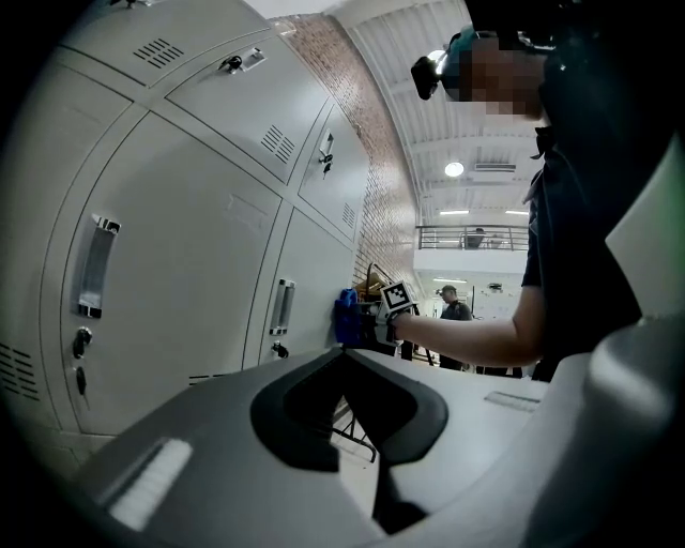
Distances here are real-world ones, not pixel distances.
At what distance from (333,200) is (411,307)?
36.4 cm

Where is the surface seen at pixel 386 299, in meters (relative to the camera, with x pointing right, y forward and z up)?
(0.111, 0.400, -0.067)

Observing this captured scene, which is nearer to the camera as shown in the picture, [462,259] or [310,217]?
[310,217]

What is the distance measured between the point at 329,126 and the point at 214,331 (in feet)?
1.928

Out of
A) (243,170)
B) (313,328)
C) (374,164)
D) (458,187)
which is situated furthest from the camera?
(458,187)

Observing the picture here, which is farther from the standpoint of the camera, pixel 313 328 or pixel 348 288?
pixel 348 288

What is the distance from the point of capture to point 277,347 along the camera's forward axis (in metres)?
0.282

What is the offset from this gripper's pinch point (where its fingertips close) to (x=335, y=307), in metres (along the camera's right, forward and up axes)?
(-0.030, 0.356, -0.049)

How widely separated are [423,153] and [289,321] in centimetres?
543.1

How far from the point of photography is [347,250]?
52.8 cm

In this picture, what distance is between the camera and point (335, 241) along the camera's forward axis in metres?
0.457

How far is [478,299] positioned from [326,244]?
5.364 metres

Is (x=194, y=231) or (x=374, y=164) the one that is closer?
(x=194, y=231)

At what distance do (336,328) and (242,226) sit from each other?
0.371m

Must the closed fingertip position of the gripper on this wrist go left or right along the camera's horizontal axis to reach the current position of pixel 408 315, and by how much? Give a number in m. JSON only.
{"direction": "right", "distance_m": 0.160}

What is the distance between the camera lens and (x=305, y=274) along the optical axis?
1.163ft

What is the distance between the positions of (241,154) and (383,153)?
3.053 metres

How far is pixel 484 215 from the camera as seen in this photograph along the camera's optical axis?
453.0 centimetres

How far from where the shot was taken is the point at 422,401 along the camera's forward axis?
5.0cm

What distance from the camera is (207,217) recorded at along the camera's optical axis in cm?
17.4

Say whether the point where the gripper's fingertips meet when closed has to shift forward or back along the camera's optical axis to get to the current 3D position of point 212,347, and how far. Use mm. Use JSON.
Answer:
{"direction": "forward", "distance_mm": 72}

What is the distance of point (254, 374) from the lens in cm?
6.9

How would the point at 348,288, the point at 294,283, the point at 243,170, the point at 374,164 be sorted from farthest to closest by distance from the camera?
the point at 374,164 → the point at 348,288 → the point at 294,283 → the point at 243,170

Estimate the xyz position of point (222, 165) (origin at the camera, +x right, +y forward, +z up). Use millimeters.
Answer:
(-178, 178, 158)

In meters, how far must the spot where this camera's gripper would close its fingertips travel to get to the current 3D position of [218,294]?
0.204

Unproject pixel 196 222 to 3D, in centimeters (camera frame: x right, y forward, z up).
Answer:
(-19.1, 16.2, 6.6)

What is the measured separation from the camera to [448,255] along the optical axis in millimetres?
4907
